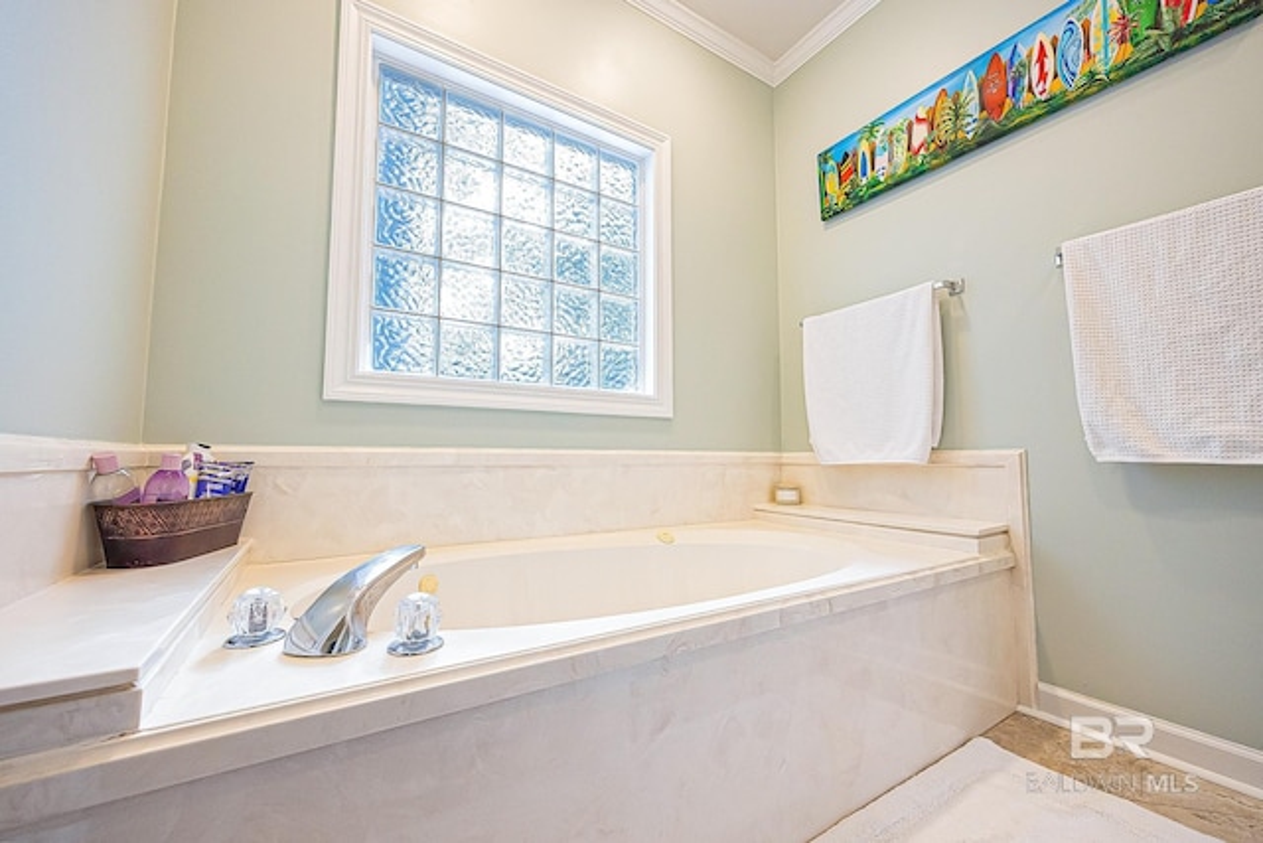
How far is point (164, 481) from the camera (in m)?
1.10
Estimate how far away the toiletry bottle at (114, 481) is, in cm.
104.3
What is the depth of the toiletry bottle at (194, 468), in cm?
118.0
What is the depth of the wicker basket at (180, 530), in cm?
102.7
